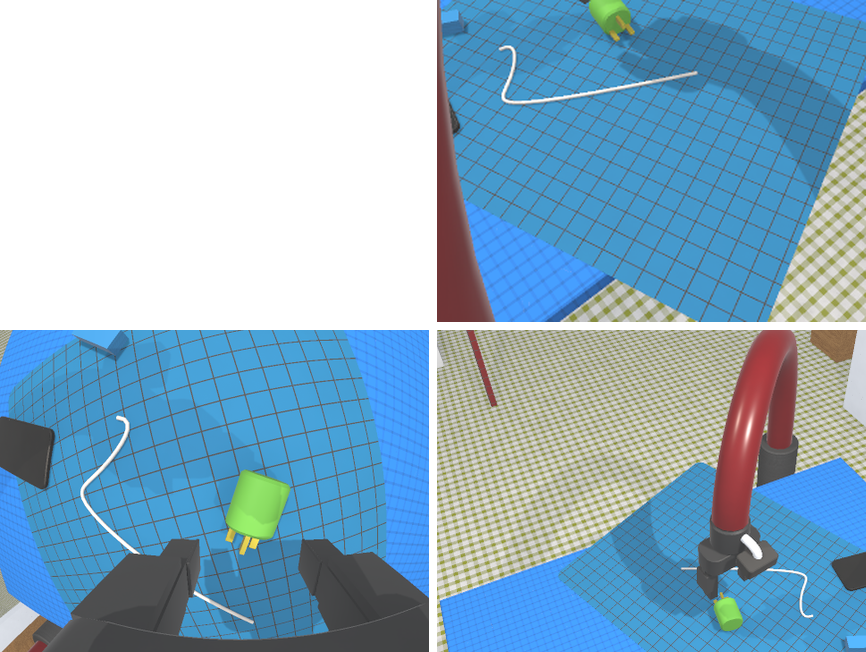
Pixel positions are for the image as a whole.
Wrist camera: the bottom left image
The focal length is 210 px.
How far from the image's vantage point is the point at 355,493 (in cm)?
17.9

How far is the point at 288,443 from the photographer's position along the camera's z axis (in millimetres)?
178

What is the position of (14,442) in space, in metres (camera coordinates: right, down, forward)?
(-0.271, -0.064, 0.192)

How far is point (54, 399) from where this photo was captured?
0.187m

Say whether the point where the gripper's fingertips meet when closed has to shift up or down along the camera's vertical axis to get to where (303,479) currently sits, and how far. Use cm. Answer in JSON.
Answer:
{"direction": "up", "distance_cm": 4.6}

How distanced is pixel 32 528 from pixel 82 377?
0.684 ft

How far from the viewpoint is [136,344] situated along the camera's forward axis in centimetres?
17.1

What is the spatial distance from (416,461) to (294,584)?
0.205 m

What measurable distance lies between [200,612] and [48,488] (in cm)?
23.2

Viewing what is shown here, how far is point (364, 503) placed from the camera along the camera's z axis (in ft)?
0.590

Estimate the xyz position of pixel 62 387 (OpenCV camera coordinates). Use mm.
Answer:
(-179, -118, 184)

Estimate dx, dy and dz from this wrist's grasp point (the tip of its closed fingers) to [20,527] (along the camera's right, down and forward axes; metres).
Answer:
(-0.307, 0.017, 0.108)

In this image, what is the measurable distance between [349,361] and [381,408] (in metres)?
0.059

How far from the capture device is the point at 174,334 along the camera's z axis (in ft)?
0.550

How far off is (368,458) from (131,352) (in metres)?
0.262

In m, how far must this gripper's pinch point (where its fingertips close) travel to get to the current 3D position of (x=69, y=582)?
0.259

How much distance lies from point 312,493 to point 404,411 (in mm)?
154

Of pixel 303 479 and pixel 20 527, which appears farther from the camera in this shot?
pixel 20 527

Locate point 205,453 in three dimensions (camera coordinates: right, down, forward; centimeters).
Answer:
(-0.8, -3.3, 18.5)

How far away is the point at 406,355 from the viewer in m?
0.144

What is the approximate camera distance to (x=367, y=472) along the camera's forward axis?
17.5cm

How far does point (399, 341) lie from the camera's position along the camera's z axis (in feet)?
0.465

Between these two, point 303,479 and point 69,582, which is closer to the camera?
point 303,479
